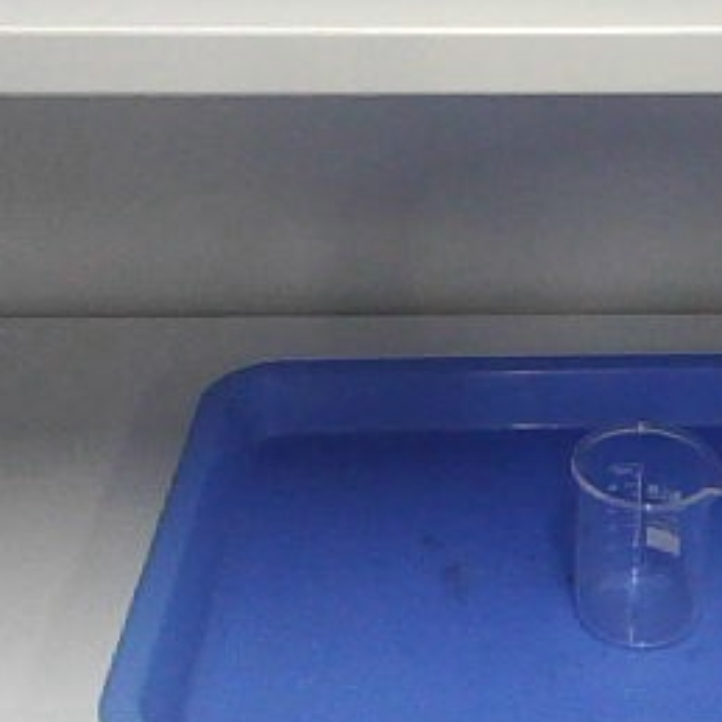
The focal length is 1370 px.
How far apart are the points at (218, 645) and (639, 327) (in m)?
0.329
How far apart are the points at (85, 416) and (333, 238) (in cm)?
17.4
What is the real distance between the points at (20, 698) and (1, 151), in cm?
35.2
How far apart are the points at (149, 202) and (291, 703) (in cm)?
35.5
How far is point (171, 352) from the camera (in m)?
0.766
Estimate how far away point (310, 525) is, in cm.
62.4
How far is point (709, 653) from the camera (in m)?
0.550
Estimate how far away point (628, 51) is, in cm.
37.6
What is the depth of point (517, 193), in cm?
79.3
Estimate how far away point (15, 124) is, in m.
0.767
